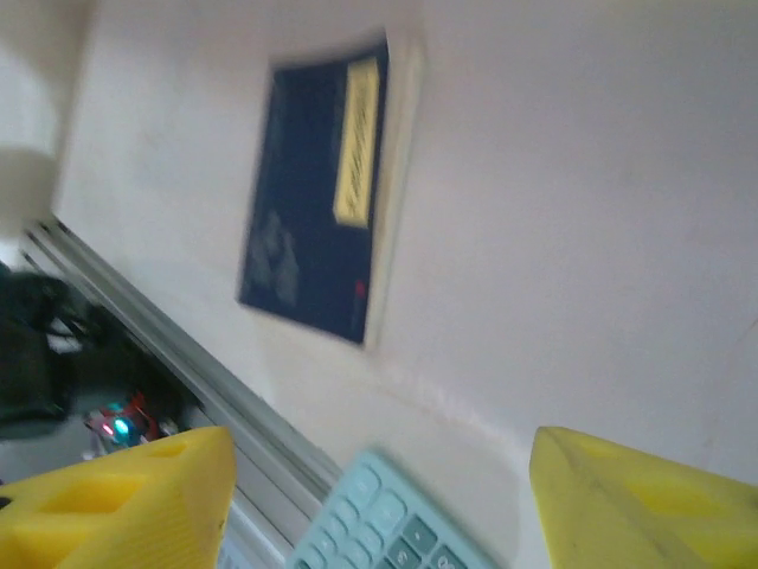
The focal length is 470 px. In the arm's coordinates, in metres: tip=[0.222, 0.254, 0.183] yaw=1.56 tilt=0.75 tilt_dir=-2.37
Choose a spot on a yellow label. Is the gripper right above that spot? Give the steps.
Yellow label: at (361, 97)
Going straight down, the gripper lands at: (565, 363)
Gap right in the image ≈ -0.119 m
Gap up in the image ≈ 0.161 m
Image right, in the arm's axes = (cos(yaw), sin(yaw)) = (cos(1.56), sin(1.56)) = (0.011, 1.000)
Image up, in the arm's axes = (-sin(yaw), cos(yaw)) = (-1.000, 0.011)
Move = gap right × image right + gap up × image up = -0.119 × (0.011, 1.000) + 0.161 × (-1.000, 0.011) = (-0.162, -0.117) m
New position = tip + move = (0.222, 0.254) + (-0.162, -0.117) = (0.060, 0.137) m
Distance to move = √((-0.162)² + (-0.117)²) = 0.200 m
Lined up (within 0.02 m)? 0.200 ≥ 0.02, so no
